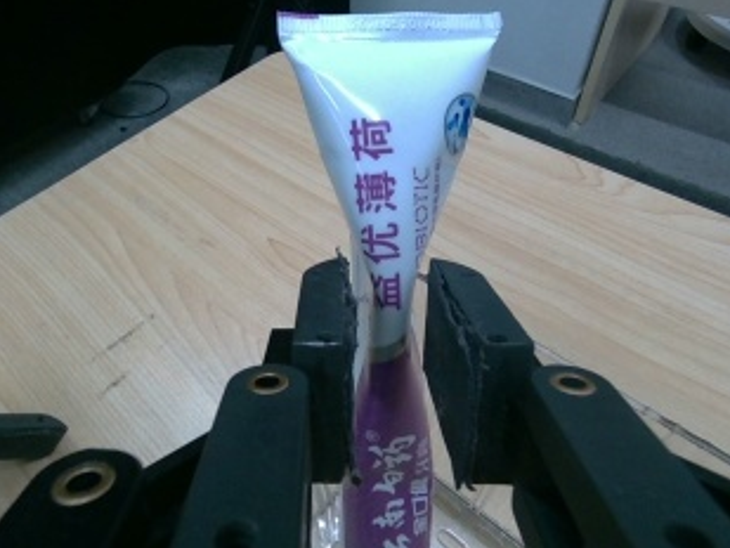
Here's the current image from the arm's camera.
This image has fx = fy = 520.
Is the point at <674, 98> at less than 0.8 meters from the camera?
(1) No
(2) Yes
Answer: (1) No
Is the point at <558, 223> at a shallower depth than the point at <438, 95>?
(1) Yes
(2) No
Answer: (2) No
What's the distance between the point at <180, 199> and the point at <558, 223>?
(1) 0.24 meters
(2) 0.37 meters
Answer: (1) 0.24 meters
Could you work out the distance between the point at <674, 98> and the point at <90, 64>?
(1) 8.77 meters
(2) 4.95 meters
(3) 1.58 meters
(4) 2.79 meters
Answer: (3) 1.58 meters
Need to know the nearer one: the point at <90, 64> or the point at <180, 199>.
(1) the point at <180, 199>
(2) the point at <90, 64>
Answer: (1) the point at <180, 199>
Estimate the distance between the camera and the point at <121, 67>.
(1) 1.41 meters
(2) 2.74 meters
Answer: (1) 1.41 meters
